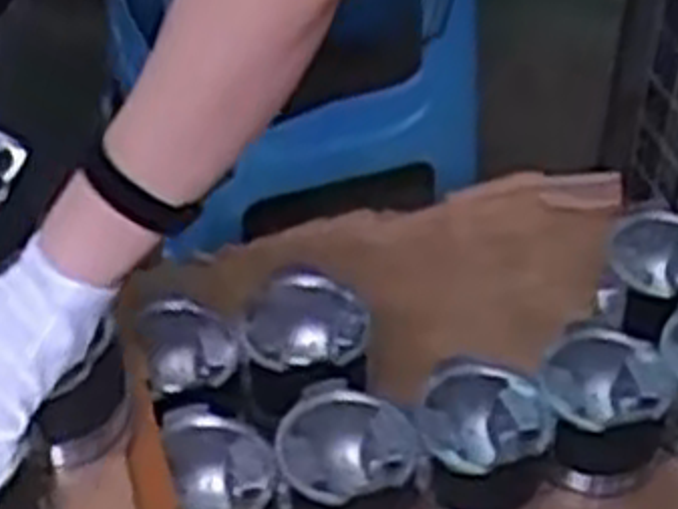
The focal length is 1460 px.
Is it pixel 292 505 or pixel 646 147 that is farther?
pixel 646 147

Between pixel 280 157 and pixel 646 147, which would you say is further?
pixel 280 157

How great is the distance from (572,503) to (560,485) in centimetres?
1.6

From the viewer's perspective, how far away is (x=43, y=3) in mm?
1742

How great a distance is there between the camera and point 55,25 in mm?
1766

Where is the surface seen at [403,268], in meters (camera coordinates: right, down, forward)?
(0.054, 0.012, 1.208)

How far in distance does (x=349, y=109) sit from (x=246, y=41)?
0.62m

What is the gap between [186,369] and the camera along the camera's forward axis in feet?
3.59

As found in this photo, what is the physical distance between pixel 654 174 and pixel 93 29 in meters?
0.81

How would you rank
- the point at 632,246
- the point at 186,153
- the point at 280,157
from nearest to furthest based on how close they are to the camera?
the point at 186,153 < the point at 632,246 < the point at 280,157

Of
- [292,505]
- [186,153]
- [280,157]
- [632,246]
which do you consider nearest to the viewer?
[186,153]

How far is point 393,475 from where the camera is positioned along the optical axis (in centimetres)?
101.1

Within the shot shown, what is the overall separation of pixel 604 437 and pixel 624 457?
2.6 cm

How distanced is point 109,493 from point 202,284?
31.6cm

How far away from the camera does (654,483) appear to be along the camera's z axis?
1.05 meters

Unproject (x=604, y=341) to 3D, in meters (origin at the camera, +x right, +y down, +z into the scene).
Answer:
(0.196, 0.064, 1.068)

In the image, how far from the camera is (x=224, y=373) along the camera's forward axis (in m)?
1.03

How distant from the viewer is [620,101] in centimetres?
125.7

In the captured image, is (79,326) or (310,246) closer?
(79,326)

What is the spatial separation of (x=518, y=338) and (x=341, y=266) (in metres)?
0.16

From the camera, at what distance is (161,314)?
1.08 meters

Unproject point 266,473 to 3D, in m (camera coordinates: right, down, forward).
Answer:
(-0.049, 0.148, 0.982)

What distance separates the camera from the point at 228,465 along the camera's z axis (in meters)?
1.01
